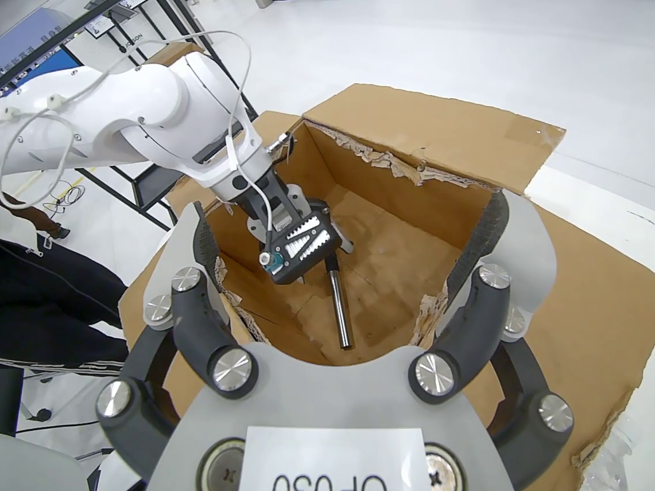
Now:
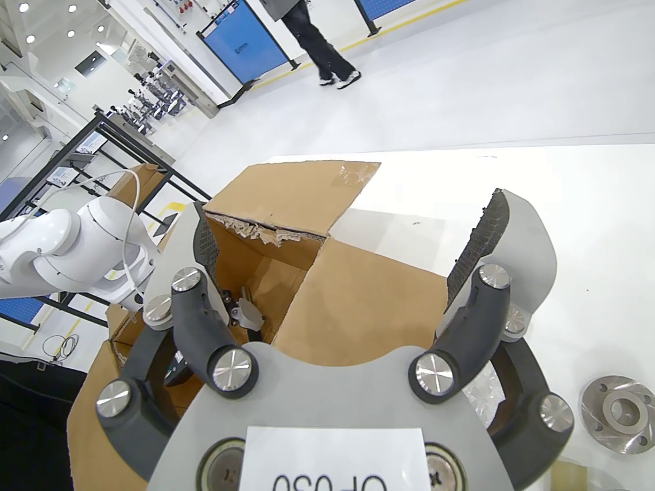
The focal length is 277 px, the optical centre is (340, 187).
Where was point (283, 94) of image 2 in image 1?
[348, 8]
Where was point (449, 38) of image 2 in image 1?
[561, 15]
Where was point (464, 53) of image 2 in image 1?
[573, 40]
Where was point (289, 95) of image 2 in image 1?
[355, 12]
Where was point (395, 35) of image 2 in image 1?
out of view
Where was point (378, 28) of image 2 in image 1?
out of view
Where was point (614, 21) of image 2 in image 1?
out of view
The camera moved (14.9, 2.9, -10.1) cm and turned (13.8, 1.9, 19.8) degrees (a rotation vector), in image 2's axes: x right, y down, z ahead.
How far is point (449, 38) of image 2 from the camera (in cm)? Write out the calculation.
In image 1: (561, 15)
Lens distortion: too large to triangulate
Depth by eye ≈ 199.9 cm
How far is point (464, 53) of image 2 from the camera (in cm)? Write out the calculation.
In image 1: (573, 40)
Lens distortion: too large to triangulate
Depth by eye ≈ 176.1 cm
